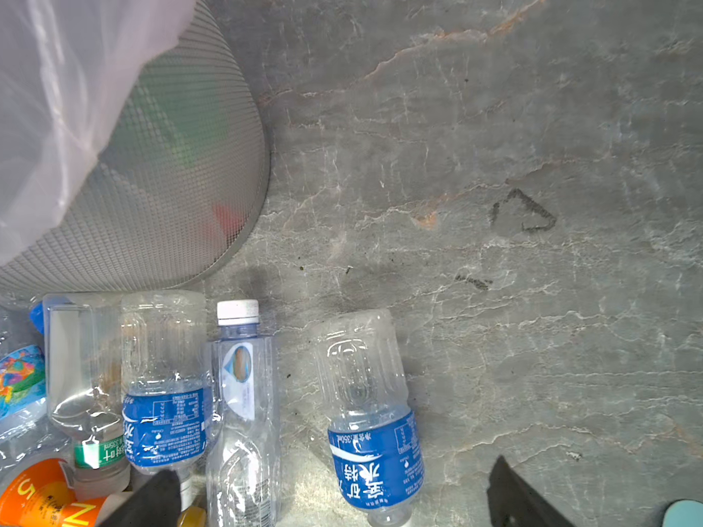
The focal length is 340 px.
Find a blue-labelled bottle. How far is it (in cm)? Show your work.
Position in the image: (374, 443)
Opposite edges: (329, 445), (416, 429)
Apparent size = √((416 - 329)² + (445 - 429)²) = 88 px
Real size ≈ 6.1 cm
Distance = focal length × real size / apparent size = 340 × 6.1 / 88 = 23.6 cm
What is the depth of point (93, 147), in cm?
9.4
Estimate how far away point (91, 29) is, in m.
0.08
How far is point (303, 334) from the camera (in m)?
0.30
